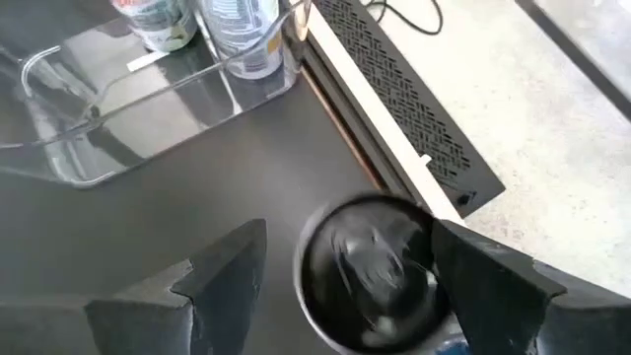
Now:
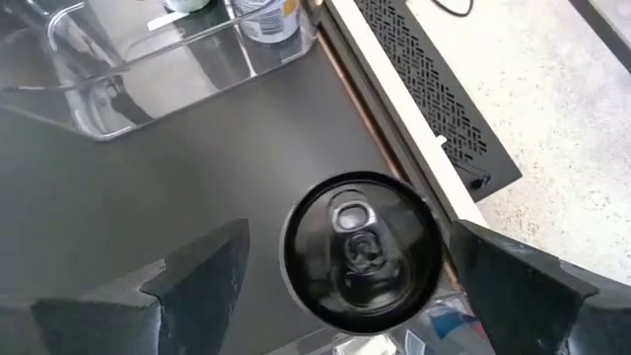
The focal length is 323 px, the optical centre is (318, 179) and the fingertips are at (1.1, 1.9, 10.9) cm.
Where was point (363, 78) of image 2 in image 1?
[347, 106]
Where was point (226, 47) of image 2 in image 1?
[210, 86]
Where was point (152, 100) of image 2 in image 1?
[141, 141]
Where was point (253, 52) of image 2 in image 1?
[237, 89]
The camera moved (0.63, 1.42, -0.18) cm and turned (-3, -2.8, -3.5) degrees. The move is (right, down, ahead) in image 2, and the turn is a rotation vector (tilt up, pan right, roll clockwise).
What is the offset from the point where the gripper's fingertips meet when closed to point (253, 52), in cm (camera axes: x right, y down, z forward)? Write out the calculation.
In image 1: (237, 89)
Lens distortion: small
With the camera's turn undone = (237, 89) rotated by (3, 2.8, 3.5) degrees = (259, 67)
Parallax in y = 67 - 52 = 15 px
Pixels from centre = 67 - 179 = -112 px
Depth = (focal length × move down - pixels from centre × move ahead) / parallax = (323 × 1.42 - (-112) × (-0.18)) / 15 = (458.66 - 20.16) / 15 = 438.5 / 15 = 29.2 cm
Right of the camera = (x - centre x) × depth / focal length = (253 - 318) × 29.2 / 323 = -5.9 cm
Down from the camera = (y - centre y) × depth / focal length = (52 - 179) × 29.2 / 323 = -11.5 cm
From the fingertips = (right, down, depth) - fingertips = (-5.9, -11.5, 29.2) - (1.1, 1.9, 10.9) = (-7.0, -13.4, 18.3) cm
If I closed now, would that point be between the fingertips? no
